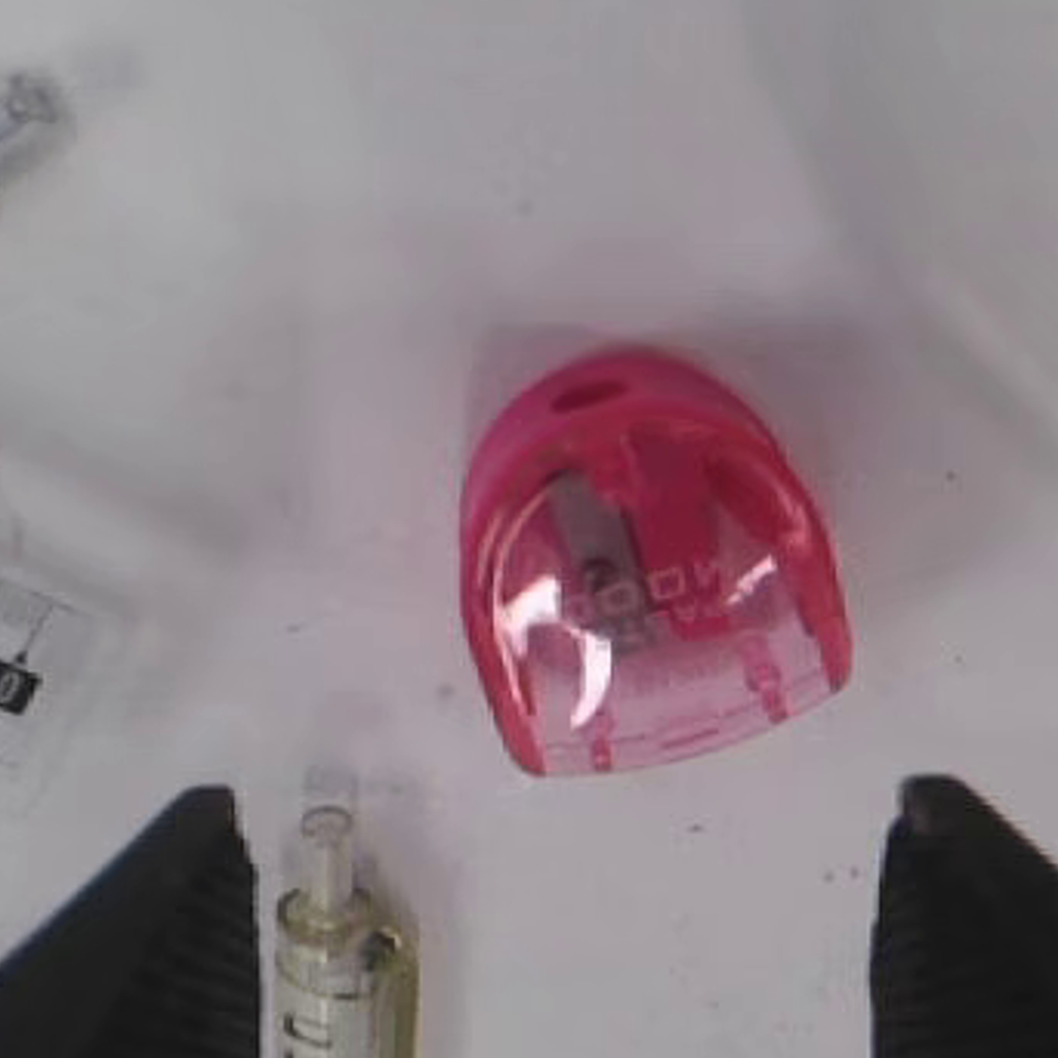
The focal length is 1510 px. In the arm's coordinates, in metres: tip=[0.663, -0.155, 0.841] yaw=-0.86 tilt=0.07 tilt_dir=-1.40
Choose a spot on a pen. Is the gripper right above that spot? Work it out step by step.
Pen: at (347, 976)
Where the gripper would land: (539, 649)
Error right in the picture ≈ -0.021 m
Error up in the picture ≈ -0.044 m
Picture right, in the arm's axes = (cos(yaw), sin(yaw)) = (cos(-0.86), sin(-0.86)) = (0.652, -0.758)
Picture up, in the arm's axes = (-sin(yaw), cos(yaw)) = (0.758, 0.652)
Move = error right × picture right + error up × picture up = -0.021 × (0.652, -0.758) + (-0.044) × (0.758, 0.652) = (-0.047, -0.013) m
New position = tip + move = (0.663, -0.155) + (-0.047, -0.013) = (0.616, -0.168) m
Length of the move = √((-0.047)² + (-0.013)²) = 0.049 m
Lined up (within 0.02 m)? 0.049 ≥ 0.02, so no
